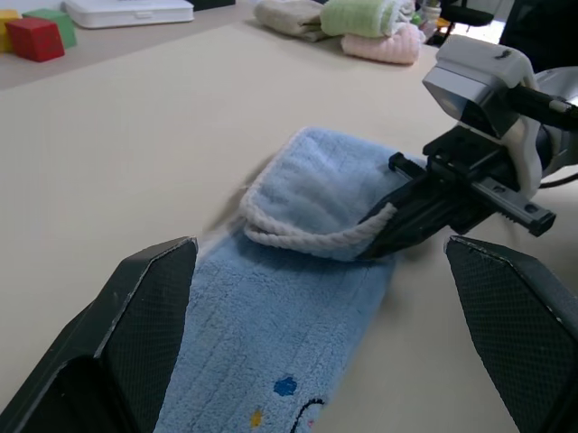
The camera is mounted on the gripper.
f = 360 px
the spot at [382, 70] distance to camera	56.0 cm
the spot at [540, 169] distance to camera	22.0 cm
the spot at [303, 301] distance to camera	19.7 cm
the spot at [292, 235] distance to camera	21.5 cm
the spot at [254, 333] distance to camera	17.8 cm
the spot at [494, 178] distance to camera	21.2 cm
